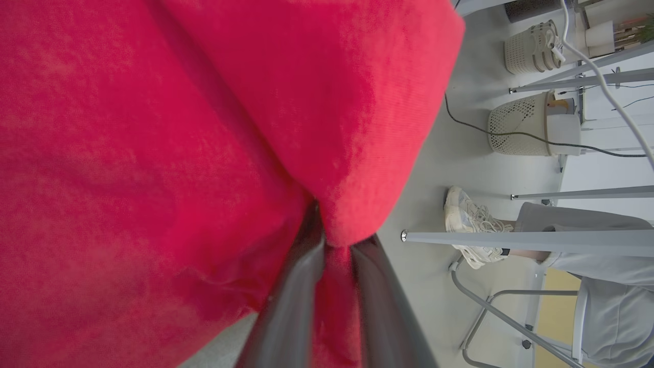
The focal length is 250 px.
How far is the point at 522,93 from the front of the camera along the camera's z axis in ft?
4.238

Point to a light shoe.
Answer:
[467, 225]
